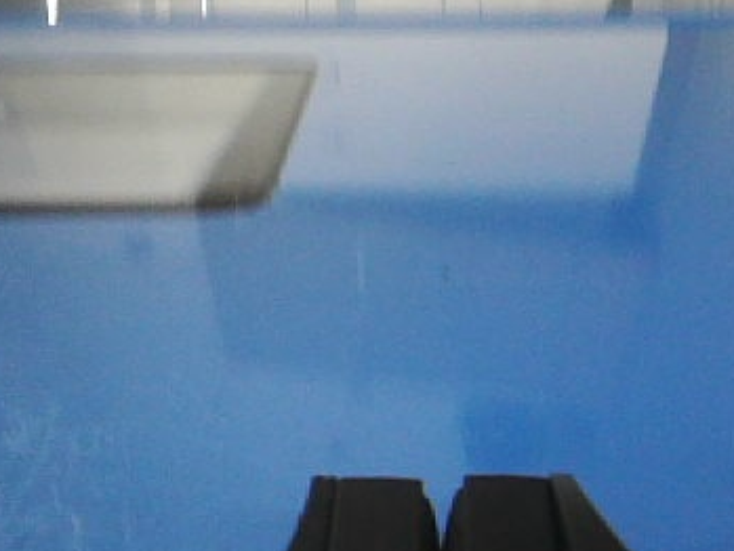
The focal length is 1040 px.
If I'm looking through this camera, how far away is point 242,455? 25.4 centimetres
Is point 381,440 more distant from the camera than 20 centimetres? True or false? True
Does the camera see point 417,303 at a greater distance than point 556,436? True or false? True
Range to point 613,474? 23.7 centimetres
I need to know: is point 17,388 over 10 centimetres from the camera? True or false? True
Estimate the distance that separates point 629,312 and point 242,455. 12.3 centimetres
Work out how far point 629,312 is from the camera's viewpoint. 30.4 centimetres
